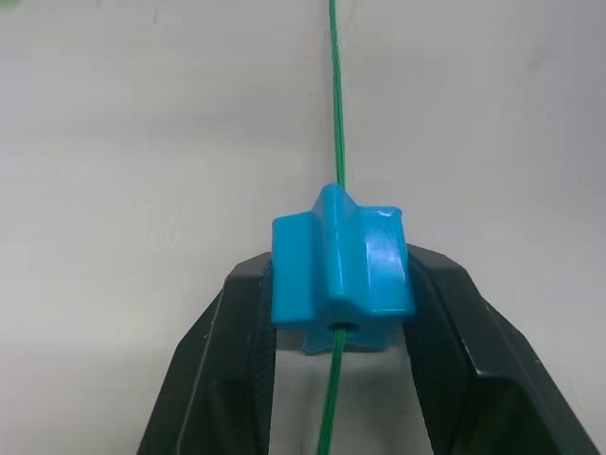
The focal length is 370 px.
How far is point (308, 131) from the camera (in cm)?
13.0
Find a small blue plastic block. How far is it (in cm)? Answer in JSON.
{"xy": [339, 258], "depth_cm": 7.5}
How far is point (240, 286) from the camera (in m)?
0.074
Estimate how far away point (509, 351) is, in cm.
6.1
